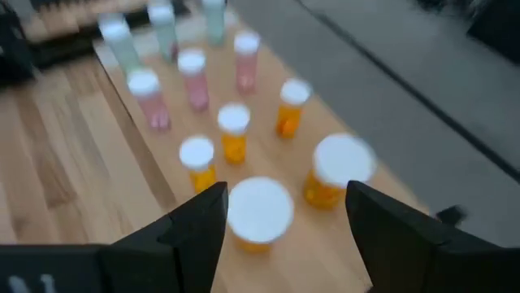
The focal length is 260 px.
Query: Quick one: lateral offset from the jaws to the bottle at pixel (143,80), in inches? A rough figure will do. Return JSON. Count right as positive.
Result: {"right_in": -5}
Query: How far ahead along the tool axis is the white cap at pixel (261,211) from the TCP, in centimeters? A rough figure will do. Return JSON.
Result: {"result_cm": 6}
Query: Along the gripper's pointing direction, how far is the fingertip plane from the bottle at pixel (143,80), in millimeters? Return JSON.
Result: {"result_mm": 142}
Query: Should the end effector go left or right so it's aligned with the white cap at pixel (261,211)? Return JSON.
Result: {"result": "left"}
